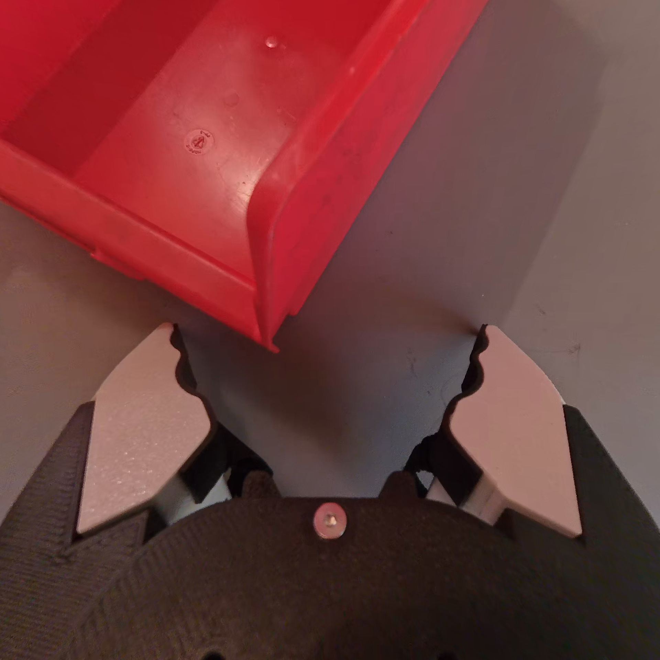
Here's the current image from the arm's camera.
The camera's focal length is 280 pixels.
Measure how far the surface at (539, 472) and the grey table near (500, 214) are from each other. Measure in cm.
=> 13 cm
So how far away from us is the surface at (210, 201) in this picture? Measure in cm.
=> 14 cm
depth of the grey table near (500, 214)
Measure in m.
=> 0.14 m
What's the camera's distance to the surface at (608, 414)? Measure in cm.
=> 13 cm
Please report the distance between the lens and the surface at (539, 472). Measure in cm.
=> 6 cm
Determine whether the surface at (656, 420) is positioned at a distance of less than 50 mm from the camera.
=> No
